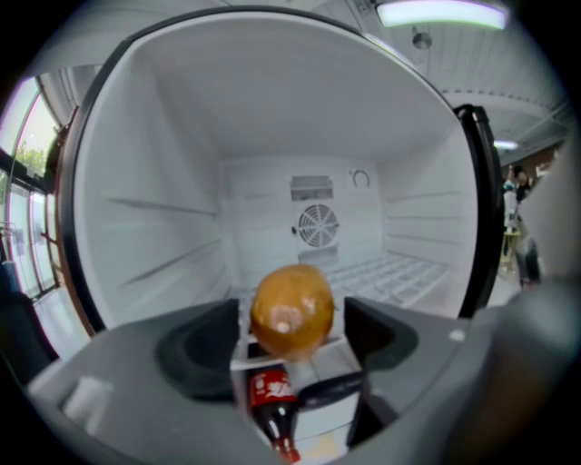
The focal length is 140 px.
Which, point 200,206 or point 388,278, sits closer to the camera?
point 200,206

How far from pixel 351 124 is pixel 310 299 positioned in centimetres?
21.2

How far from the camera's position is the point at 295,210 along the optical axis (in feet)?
0.81

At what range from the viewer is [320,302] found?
78 mm

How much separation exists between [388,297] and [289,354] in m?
0.14

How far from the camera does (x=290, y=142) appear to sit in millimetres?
190

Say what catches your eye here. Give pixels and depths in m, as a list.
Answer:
- open fridge [172,173]: 0.086 m

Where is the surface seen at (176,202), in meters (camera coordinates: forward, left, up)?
(0.093, 0.096, 0.025)

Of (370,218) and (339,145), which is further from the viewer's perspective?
(370,218)

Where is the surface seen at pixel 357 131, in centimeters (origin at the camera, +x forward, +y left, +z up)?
(16.3, -9.6, 14.9)

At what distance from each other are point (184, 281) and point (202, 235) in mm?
62

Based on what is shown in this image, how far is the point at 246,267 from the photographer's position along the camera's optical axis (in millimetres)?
238

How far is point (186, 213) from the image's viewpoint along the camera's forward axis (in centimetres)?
10.8

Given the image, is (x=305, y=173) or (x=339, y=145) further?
(x=305, y=173)

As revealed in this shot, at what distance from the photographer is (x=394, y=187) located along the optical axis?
24.6 cm

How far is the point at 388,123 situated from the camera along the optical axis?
0.14 meters

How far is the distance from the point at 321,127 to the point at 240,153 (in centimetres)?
13.3

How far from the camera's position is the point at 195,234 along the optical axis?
0.12m
